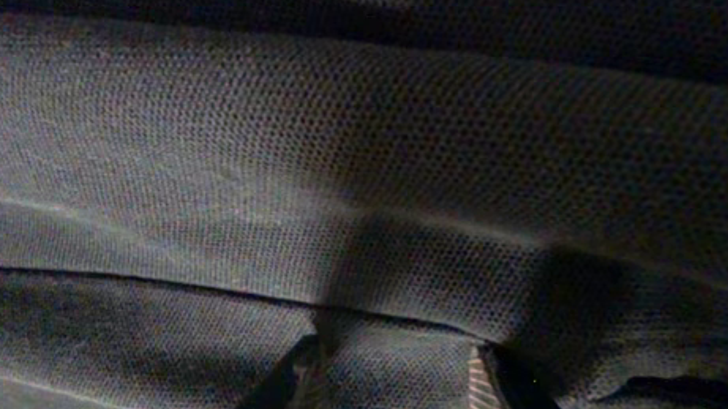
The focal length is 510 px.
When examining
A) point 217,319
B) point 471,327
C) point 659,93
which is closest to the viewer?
point 659,93

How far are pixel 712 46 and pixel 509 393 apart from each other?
0.171ft

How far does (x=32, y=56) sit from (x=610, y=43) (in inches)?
3.17

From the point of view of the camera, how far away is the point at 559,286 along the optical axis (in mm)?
76

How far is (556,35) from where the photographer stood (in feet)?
0.205

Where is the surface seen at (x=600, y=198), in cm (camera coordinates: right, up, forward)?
(2.9, 0.1, 6.1)

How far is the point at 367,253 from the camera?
8.4cm

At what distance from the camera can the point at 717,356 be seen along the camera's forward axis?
7.3cm

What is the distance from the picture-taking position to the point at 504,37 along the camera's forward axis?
6.4 cm

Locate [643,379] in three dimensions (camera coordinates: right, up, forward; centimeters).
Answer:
(4.5, -2.8, 8.0)

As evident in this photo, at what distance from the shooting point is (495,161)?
63 mm

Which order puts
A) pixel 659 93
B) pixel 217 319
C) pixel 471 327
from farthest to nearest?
pixel 217 319, pixel 471 327, pixel 659 93

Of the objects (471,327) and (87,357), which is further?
(87,357)

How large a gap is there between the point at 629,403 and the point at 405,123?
0.058 metres

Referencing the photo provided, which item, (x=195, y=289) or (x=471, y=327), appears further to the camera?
(x=195, y=289)

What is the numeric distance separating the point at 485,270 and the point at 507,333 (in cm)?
1.1

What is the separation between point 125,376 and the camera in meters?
0.112

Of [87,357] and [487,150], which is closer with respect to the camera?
[487,150]

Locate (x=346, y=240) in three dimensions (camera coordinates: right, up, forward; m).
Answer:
(-0.003, -0.006, 0.083)

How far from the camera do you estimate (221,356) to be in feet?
0.345

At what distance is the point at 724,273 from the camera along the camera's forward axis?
62mm

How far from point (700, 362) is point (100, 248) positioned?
10.8cm
